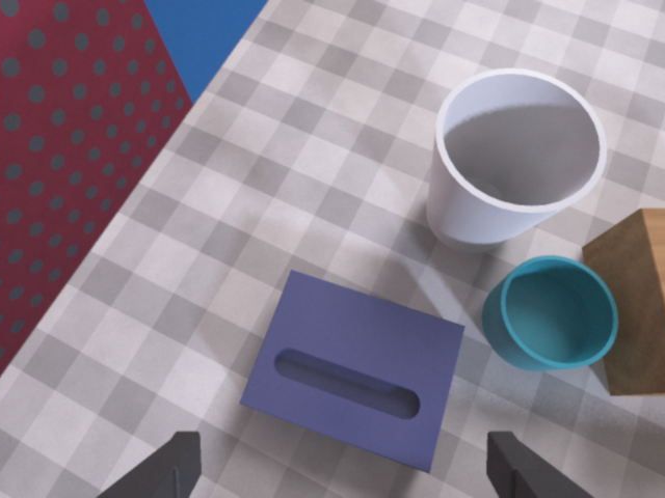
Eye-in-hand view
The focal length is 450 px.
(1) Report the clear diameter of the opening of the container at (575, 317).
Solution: around 5 centimeters
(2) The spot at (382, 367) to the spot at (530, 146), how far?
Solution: around 14 centimeters
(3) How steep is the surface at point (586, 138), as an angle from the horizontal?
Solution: around 82°
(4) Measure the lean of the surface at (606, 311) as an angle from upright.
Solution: around 1°
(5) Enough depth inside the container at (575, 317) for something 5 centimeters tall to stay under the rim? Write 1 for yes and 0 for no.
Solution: 0
